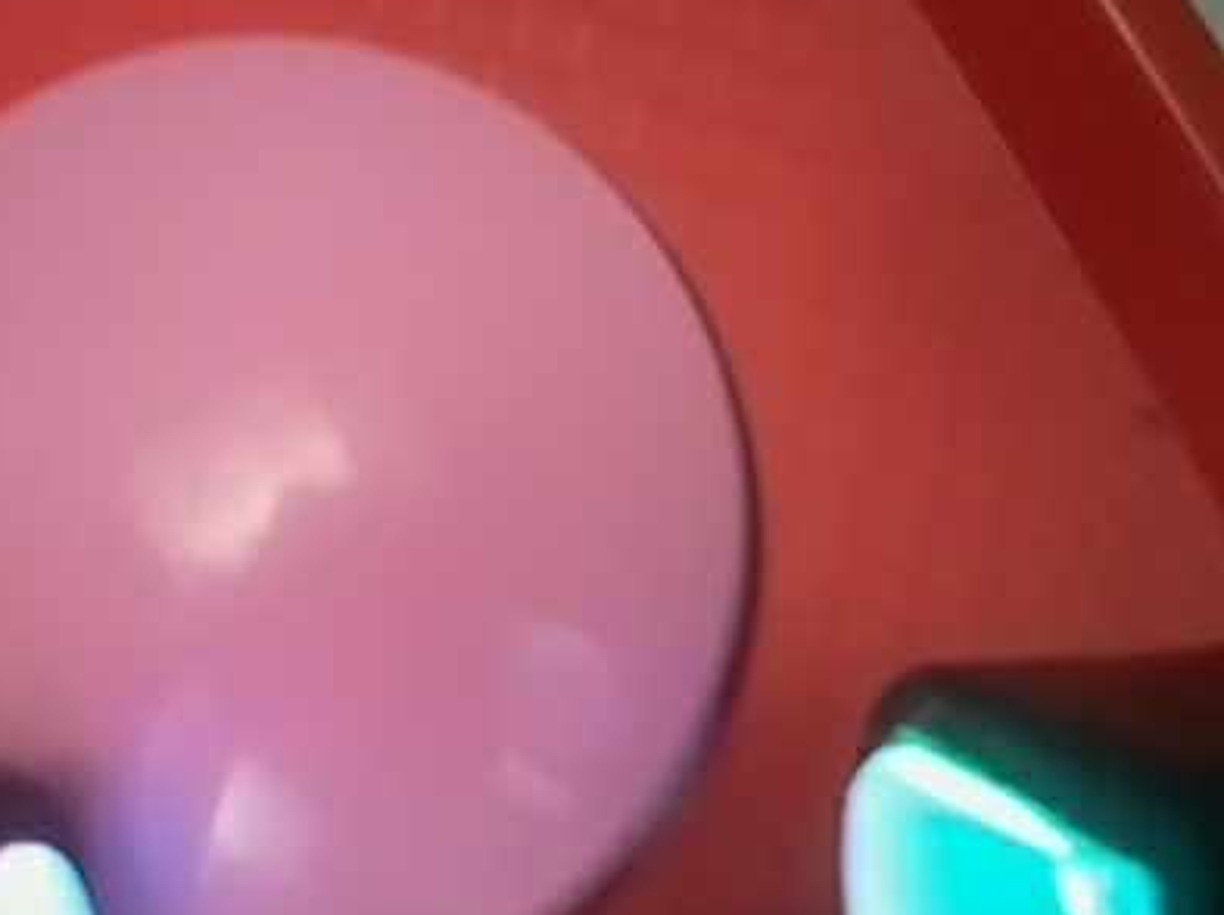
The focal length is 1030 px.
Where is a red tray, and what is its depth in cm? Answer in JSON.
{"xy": [1076, 387], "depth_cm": 11.3}
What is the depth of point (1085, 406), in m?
0.11
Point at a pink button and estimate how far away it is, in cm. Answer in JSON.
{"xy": [260, 477], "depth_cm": 7.3}
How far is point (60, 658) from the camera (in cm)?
7.1
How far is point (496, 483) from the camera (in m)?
0.07
